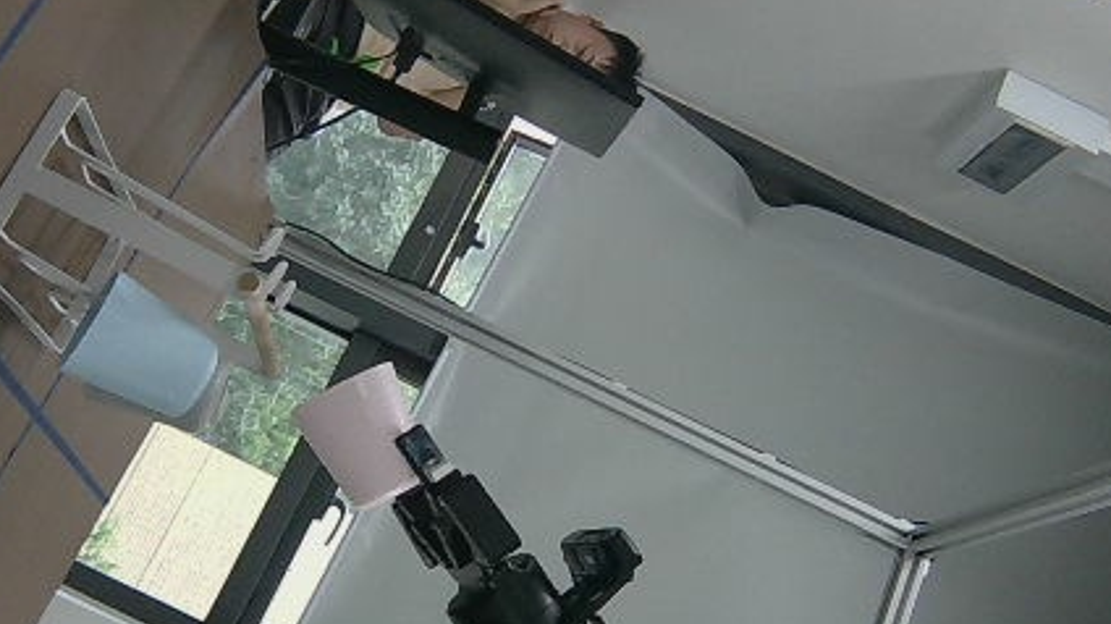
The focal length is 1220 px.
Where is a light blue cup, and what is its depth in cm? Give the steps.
Location: (140, 347)
Endpoints: (86, 316), (200, 396)
Span in pixels = sqrt((200 - 86)^2 + (396 - 316)^2) = 139 px
Physical span: about 8.7 cm
Depth = focal length * physical span / span in pixels = 1220 * 8.7 / 139 = 76.4 cm
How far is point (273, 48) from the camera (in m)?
1.272
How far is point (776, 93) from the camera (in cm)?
292.4
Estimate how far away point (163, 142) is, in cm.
101.3
